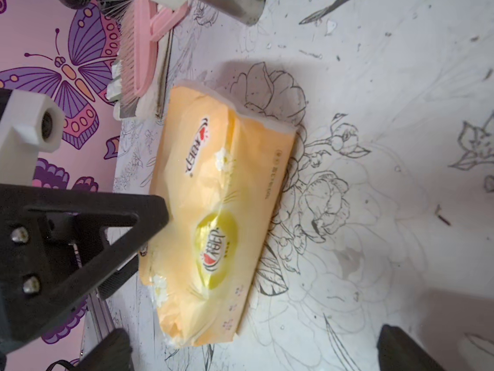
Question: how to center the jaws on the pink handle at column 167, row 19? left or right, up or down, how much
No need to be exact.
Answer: Go 0.10 metres to the left and 0.09 metres up.

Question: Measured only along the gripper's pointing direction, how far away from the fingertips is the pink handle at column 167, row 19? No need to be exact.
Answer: Close to 0.29 metres.

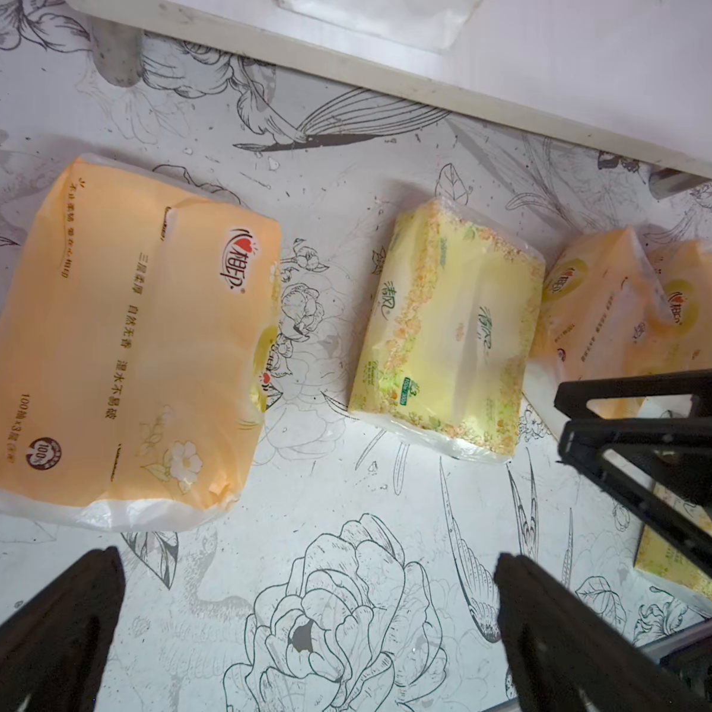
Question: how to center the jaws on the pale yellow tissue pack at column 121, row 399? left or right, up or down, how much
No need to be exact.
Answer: Go 0.07 metres to the left and 0.00 metres up.

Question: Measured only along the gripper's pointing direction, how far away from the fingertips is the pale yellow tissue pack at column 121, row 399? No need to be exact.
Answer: Close to 0.07 metres.

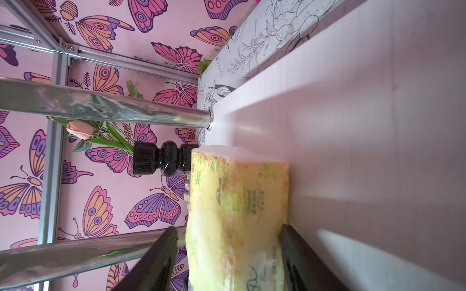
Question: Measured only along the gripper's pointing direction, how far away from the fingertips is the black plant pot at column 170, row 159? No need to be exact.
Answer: Close to 0.35 metres.

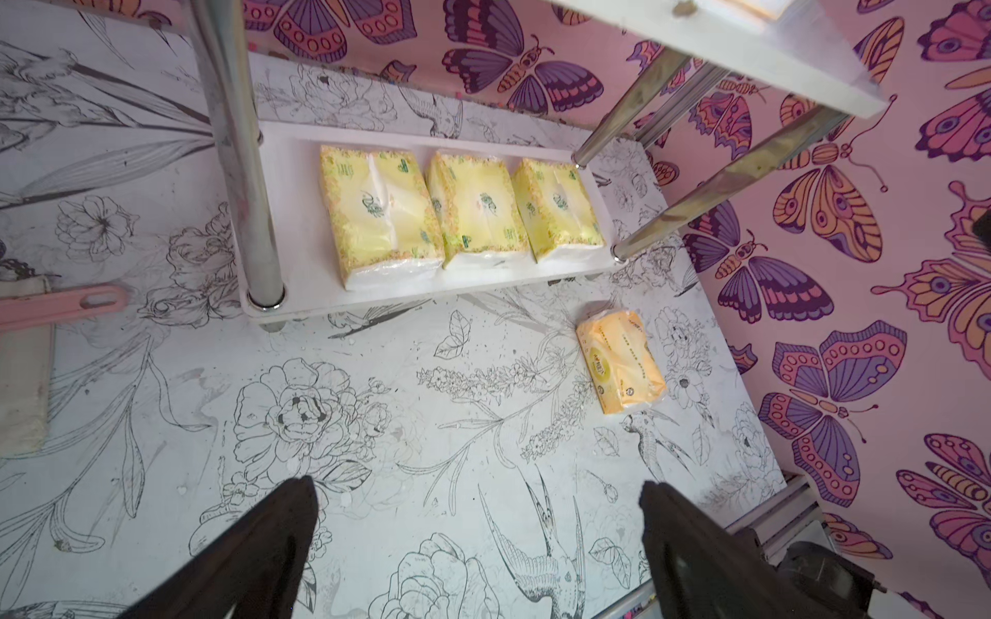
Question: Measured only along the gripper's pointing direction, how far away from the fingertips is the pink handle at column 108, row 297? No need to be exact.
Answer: Close to 0.21 metres.

